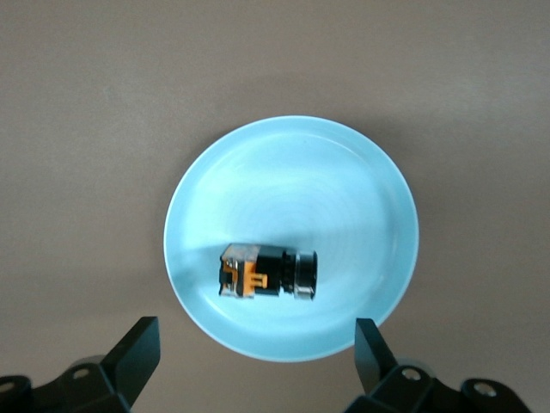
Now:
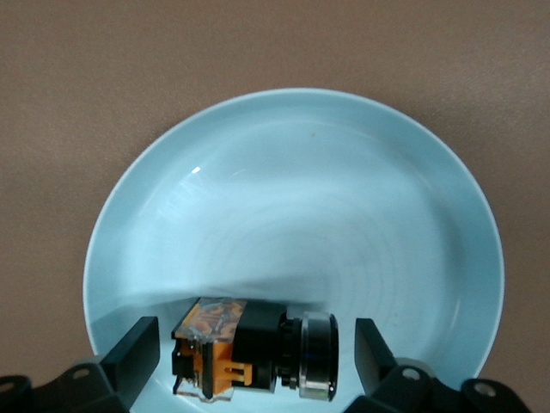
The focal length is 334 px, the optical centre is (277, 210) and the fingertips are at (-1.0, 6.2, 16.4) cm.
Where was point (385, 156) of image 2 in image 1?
[348, 156]
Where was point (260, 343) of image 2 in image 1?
[272, 264]
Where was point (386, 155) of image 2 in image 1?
[349, 155]
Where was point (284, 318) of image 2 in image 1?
[285, 254]
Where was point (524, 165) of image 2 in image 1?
[435, 164]
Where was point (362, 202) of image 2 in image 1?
[334, 184]
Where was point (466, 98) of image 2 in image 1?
[399, 121]
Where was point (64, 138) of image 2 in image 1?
[150, 140]
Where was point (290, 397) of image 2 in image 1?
[288, 298]
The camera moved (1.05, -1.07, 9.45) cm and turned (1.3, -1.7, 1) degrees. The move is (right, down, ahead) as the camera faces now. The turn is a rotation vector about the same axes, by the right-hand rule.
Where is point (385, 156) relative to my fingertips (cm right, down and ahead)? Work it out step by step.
Same point in image 1: (348, 156)
Lens distortion: small
Corrected for the turn = (348, 156) rotated by (-1.3, 1.7, -1) degrees = (357, 162)
Shift in x = 357 − 385 = -28 px
Pixels from centre = 357 − 277 = 80 px
Depth = (focal length × move right − pixels from centre × move ahead) ÷ shift = (334 × 1.05 − 80 × 9.45) ÷ (-28) = (350.7 − 756) ÷ (-28) = -405.3 ÷ (-28) = 14.5 cm
Right of the camera = (x − centre x) × depth ÷ focal length = (385 − 277) × 14.5 ÷ 334 = 4.7 cm
Down from the camera = (y − centre y) × depth ÷ focal length = (156 − 210) × 14.5 ÷ 334 = -2.3 cm
From the fingertips = (right, down, depth) − fingertips = (4.7, -2.3, 14.5) − (-1.0, 6.2, 16.4) = (5.7, -8.5, -1.9) cm
If I closed now, would that point be between the fingertips? no
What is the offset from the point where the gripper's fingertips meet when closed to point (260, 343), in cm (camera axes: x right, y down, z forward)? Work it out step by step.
Same point in image 1: (272, 264)
Lens distortion: small
Corrected for the turn = (272, 264) rotated by (-1.3, 1.7, -1) degrees = (283, 272)
Shift in y = 272 − 343 = -71 px
Pixels from centre = 272 − 210 = 62 px
Depth = (focal length × move down − pixels from centre × move ahead) ÷ shift = (334 × (-1.07) − 62 × 9.45) ÷ (-71) = (-357.38 − 585.9) ÷ (-71) = -943.28 ÷ (-71) = 13.3 cm
Right of the camera = (x − centre x) × depth ÷ focal length = (260 − 277) × 13.3 ÷ 334 = -0.7 cm
Down from the camera = (y − centre y) × depth ÷ focal length = (343 − 210) × 13.3 ÷ 334 = 5.3 cm
From the fingertips = (right, down, depth) − fingertips = (-0.7, 5.3, 13.3) − (-1.0, 6.2, 16.4) = (0.3, -0.9, -3.1) cm
If I closed now, would that point be between the fingertips? maybe
